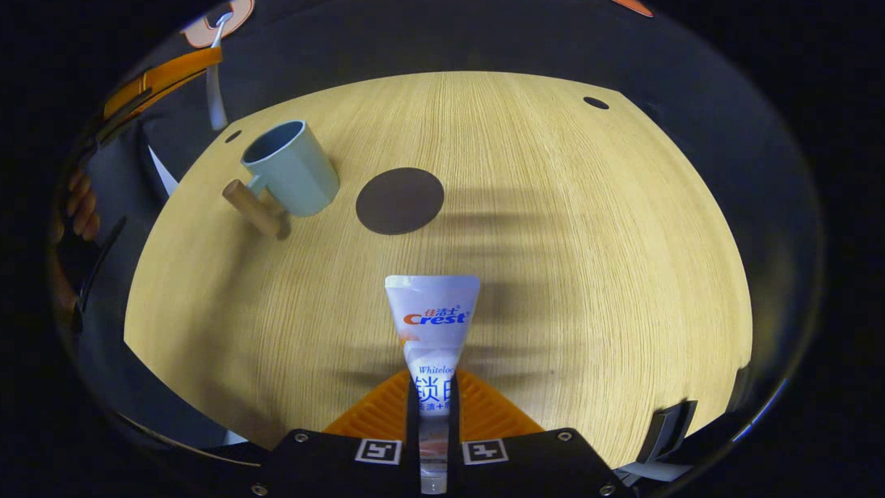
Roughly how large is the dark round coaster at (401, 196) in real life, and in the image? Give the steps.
Physical size: about 8.3 cm
Opposite edges: (356, 211), (443, 190)
Size in the image = sqrt((443 - 356)^2 + (211 - 190)^2) = 89 px
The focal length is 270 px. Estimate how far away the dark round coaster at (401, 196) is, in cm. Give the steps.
Depth = focal length * physical size / size in the image = 270 * 8.3 / 89 = 25.2 cm
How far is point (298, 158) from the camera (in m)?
0.188
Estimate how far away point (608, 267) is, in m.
0.179
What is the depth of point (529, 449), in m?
0.063
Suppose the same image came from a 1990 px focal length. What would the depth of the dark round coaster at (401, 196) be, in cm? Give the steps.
Depth = focal length * physical size / size in the image = 1990 * 8.3 / 89 = 185.6 cm
